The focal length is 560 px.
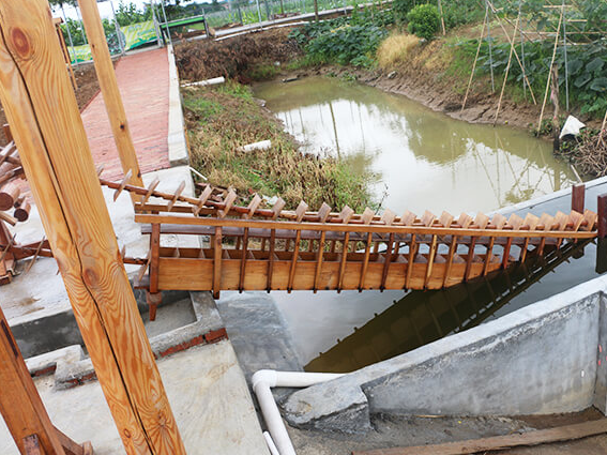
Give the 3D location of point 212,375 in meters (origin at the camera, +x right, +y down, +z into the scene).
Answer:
(-0.59, 0.96, 3.64)

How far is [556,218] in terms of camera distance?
18.7 feet

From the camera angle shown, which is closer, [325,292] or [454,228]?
[454,228]

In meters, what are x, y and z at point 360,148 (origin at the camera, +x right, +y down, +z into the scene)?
(1.24, -1.74, 12.25)

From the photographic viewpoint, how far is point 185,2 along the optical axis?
29621 millimetres

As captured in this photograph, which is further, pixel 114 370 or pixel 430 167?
pixel 430 167

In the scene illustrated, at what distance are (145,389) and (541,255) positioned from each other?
4755 mm

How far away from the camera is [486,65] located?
13677mm

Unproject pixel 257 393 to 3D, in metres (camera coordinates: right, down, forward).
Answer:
(-0.30, 1.08, 3.66)

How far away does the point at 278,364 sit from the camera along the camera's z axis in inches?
178

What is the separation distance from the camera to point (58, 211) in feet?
6.22

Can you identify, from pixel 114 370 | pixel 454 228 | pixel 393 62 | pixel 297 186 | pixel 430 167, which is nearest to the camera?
pixel 114 370

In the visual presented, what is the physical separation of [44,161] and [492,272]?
4.75 meters

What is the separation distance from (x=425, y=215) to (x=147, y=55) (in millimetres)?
20478

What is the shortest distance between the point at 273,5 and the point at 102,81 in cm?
3021

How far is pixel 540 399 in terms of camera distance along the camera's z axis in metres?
4.64

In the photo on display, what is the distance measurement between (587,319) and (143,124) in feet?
27.8

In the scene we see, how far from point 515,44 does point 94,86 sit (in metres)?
12.3

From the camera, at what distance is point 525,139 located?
11.7 meters

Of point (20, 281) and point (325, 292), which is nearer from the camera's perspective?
point (20, 281)

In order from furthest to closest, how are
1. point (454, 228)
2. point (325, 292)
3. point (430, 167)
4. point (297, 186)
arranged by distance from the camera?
point (430, 167)
point (297, 186)
point (325, 292)
point (454, 228)

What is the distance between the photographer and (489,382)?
4284mm

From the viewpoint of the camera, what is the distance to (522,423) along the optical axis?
4489 millimetres
